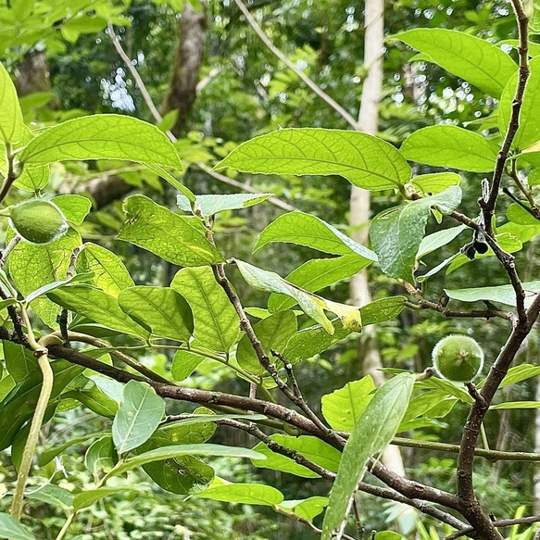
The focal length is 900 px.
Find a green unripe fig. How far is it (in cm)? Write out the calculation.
Pixel: (38, 221)
Edges: (10, 212), (67, 229)
Apparent size = sqrt((67 - 10)**2 + (229 - 212)**2) = 59 px
Real size ~ 2.3 cm
Depth = focal length * real size / apparent size = 900 * 2.3 / 59 = 35.1 cm
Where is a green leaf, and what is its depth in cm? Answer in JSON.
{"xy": [355, 466], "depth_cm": 29.8}
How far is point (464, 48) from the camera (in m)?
0.431
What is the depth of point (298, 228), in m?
0.445
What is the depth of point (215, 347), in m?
0.440
